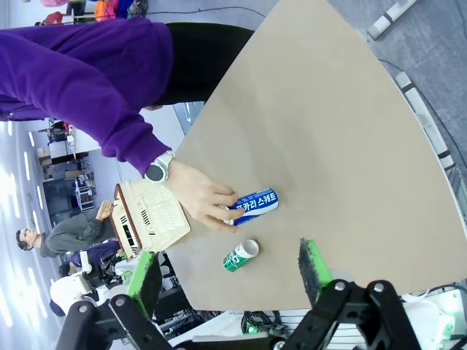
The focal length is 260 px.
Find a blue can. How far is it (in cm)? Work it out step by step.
Location: (258, 203)
Endpoints: (246, 196), (255, 217)
Apparent span = sqrt((255 - 246)^2 + (217 - 196)^2) = 23 px
Physical span ≈ 4.7 cm
Distance = focal length * physical span / apparent span = 260 * 4.7 / 23 = 53.1 cm
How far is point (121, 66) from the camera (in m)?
0.612
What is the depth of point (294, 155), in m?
0.517
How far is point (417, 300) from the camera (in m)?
0.440
